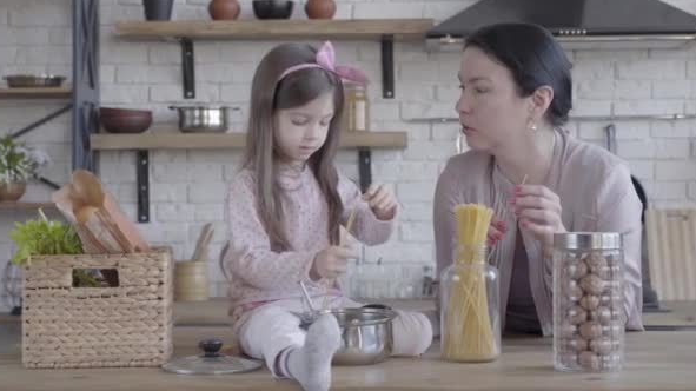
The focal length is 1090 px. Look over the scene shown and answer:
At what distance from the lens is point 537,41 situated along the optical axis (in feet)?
7.49

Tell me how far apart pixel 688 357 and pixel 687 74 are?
122 inches

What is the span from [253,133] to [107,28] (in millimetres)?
2778

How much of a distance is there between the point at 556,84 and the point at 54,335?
1.17m

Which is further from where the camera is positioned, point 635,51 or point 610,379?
point 635,51

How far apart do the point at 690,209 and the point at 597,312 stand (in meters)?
2.81

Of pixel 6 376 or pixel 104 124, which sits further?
pixel 104 124

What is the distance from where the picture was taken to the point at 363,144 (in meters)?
4.54

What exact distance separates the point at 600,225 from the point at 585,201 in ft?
0.19

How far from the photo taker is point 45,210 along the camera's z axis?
4.73 metres

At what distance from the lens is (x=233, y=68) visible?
15.8ft

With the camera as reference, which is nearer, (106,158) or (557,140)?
(557,140)

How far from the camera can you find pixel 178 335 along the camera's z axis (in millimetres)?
2245

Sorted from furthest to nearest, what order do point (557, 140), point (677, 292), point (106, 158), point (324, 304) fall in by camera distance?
point (106, 158)
point (677, 292)
point (557, 140)
point (324, 304)

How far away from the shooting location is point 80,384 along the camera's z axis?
1.64 meters

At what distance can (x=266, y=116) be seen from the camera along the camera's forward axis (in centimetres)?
227

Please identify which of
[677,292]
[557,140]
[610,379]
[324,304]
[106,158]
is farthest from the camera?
[106,158]

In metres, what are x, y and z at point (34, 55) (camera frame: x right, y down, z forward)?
(-1.39, -0.62, 4.87)

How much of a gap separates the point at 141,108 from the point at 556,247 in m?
3.36

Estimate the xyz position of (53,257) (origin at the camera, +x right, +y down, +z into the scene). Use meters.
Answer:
(-0.48, 0.10, 1.80)

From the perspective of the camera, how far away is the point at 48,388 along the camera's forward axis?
1620 millimetres

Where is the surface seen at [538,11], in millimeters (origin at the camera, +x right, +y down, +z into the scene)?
(755, -730, 4330)

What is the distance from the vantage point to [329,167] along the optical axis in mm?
2416
